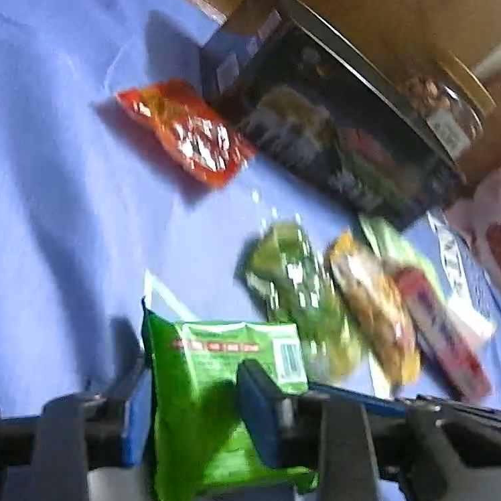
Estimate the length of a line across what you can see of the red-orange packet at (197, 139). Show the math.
Physical span: about 6.9 cm
Edge pixels: (145, 86), (234, 177)
Span in pixels = sqrt((234 - 145)^2 + (177 - 86)^2) = 127 px
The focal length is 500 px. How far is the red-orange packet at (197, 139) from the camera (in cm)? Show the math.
Depth = focal length * physical span / span in pixels = 500 * 6.9 / 127 = 27.2 cm
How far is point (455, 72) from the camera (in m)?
0.417
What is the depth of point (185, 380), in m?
0.143
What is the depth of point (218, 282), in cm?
20.8
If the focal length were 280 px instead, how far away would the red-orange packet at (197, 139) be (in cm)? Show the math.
Depth = focal length * physical span / span in pixels = 280 * 6.9 / 127 = 15.2 cm
